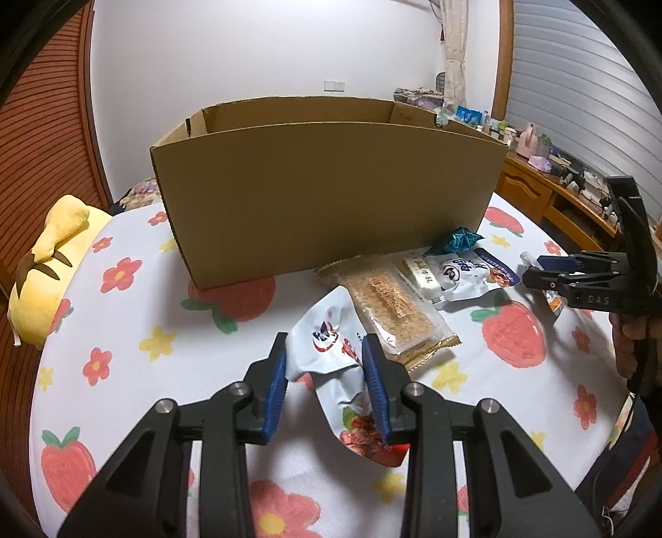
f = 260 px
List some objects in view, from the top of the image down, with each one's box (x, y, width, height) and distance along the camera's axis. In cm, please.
cardboard box: [151, 96, 356, 193]; 14.7 cm
blue plastic packet: [456, 106, 26, 19]; 144.9 cm
teal foil candy: [424, 227, 60, 29]; 22.4 cm
white candy packet: [425, 247, 95, 58]; 19.7 cm
packaged rice cracker: [316, 255, 144, 116]; 15.3 cm
white candy packet: [285, 286, 123, 181]; 10.9 cm

